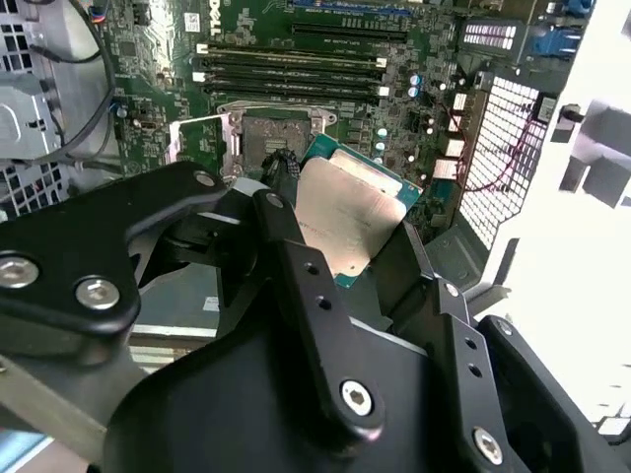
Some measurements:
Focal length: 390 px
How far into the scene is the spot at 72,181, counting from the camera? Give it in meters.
From the lens, the spot at 72,181 is about 0.387 meters away.

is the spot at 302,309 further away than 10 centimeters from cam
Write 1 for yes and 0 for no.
0

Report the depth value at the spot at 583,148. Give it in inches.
The spot at 583,148 appears at a camera distance of 14.5 inches.

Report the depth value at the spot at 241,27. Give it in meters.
The estimated depth of the spot at 241,27 from the camera is 0.306 meters.

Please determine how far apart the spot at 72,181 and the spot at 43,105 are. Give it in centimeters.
From the spot at 72,181 to the spot at 43,105 it is 14.2 centimeters.

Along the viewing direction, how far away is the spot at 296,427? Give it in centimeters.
The z-distance from the camera to the spot at 296,427 is 6.3 centimeters.

